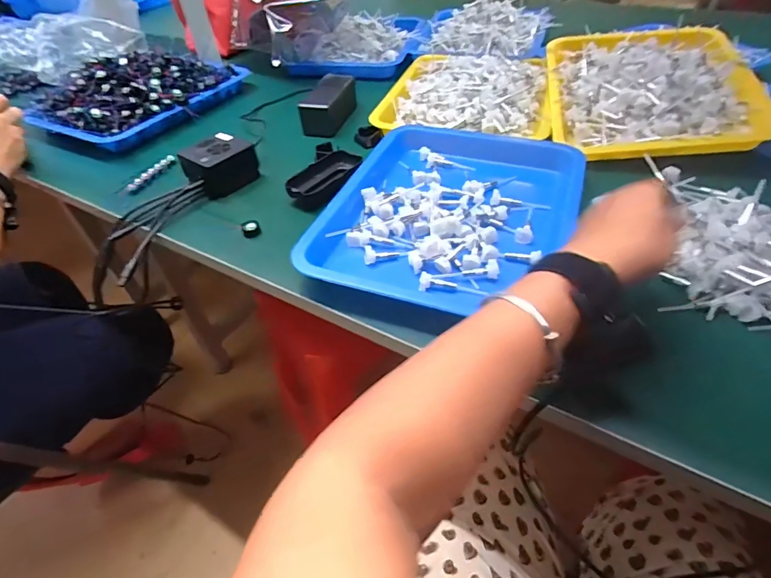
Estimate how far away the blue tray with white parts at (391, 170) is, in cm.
51.0
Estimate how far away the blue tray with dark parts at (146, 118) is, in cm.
74.9
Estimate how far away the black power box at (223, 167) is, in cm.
60.0
